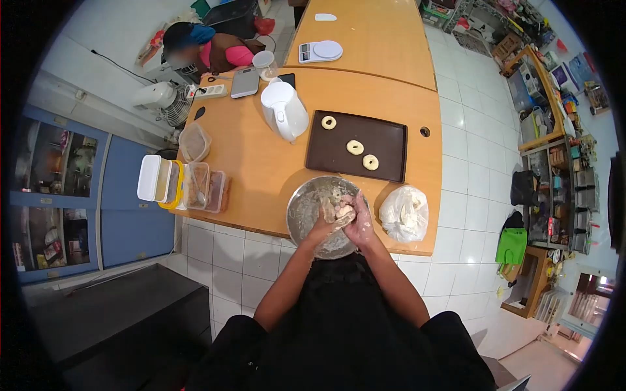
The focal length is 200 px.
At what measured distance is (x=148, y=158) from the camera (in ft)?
1.591

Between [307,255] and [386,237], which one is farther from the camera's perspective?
[386,237]

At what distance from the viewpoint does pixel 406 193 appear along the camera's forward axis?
0.623 m

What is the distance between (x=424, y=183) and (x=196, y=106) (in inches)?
42.28

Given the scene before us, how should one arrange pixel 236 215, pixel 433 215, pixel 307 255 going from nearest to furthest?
pixel 307 255
pixel 433 215
pixel 236 215

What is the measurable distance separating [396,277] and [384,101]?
0.675m

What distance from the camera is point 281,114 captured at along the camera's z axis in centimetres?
53.5

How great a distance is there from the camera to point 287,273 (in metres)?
0.438

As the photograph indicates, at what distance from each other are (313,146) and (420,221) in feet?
1.629

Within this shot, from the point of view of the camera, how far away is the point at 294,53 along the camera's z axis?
2.402 feet

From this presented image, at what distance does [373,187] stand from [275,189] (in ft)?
1.213

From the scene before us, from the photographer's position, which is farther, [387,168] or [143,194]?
[387,168]

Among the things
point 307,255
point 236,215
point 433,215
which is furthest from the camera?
point 236,215

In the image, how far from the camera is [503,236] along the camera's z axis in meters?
1.199

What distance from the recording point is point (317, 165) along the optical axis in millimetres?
739

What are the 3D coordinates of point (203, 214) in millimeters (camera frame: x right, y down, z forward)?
(-499, 51, 780)

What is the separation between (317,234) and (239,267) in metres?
1.248

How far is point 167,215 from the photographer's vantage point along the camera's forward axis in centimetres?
137.8

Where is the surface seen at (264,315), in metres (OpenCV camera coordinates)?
(-0.118, 0.255, 0.392)

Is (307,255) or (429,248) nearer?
(307,255)

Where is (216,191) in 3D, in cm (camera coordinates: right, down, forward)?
(-36.8, -4.2, 67.0)

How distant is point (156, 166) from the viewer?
0.482 meters

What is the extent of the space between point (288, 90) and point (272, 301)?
577 mm
